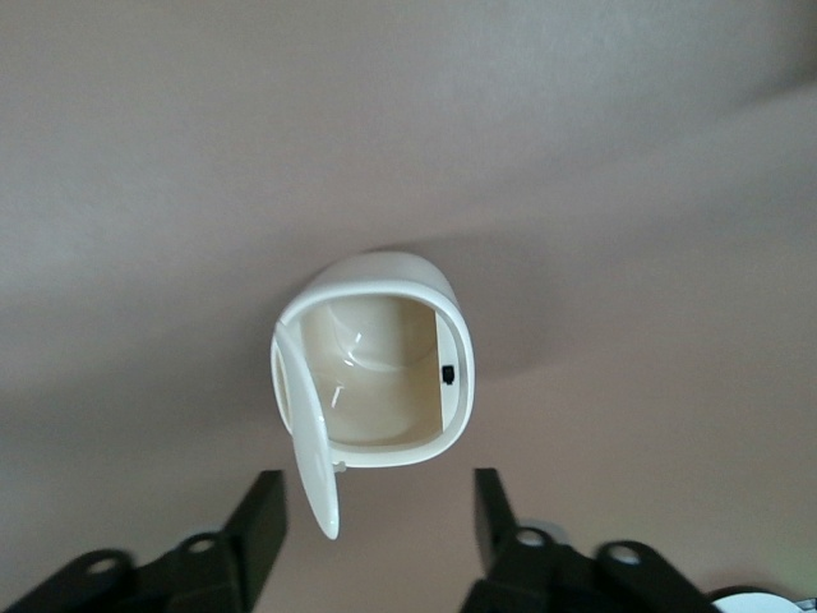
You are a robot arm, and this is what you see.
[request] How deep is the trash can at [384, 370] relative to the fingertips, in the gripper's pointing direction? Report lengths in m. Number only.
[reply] 0.291
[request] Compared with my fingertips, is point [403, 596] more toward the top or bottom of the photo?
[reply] Bottom
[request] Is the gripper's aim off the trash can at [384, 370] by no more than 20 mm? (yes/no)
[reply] No
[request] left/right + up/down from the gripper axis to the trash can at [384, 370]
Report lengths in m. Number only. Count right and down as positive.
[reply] (-0.018, 0.042)
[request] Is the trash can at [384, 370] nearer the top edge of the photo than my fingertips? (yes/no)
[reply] Yes
